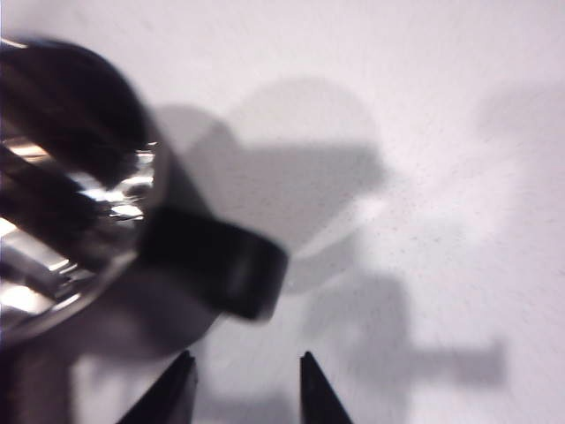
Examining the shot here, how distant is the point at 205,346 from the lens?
0.186 meters

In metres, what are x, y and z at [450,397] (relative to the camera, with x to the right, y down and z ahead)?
(0.070, 0.080, 0.173)

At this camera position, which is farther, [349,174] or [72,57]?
[349,174]

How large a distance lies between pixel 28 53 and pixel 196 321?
0.111m

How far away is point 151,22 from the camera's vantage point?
0.254 metres

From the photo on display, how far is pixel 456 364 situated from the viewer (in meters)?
0.177

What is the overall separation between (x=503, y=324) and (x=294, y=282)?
0.315 feet

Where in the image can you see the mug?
(79,194)

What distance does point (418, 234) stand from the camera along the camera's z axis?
0.197 meters

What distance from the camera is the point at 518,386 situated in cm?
17.3

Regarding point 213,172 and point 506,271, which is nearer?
point 506,271

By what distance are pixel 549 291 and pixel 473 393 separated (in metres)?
0.059

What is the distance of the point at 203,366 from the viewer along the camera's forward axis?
18.4 centimetres

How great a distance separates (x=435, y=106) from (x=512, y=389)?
0.468ft

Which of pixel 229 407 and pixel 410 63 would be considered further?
pixel 410 63

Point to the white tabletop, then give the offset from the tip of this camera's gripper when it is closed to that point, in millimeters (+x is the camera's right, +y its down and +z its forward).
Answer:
[425,177], offset (80, -54, 111)

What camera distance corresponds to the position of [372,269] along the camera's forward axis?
193mm

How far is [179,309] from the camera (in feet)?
0.473

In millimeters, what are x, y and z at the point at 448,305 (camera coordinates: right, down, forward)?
(74, 43, 185)
